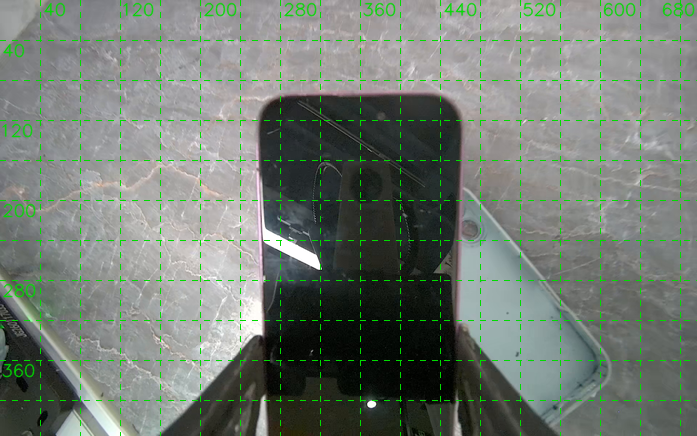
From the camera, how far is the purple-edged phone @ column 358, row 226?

8.4 centimetres

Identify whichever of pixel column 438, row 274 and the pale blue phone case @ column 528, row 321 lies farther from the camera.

the pale blue phone case @ column 528, row 321

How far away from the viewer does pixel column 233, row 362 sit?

7.7 centimetres

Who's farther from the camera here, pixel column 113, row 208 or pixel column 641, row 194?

pixel column 113, row 208

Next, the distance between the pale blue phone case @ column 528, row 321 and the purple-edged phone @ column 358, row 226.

16.5 centimetres

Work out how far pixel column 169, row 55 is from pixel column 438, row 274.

35.0 centimetres

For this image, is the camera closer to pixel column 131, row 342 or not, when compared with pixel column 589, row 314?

no

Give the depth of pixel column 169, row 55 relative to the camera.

27.1 centimetres

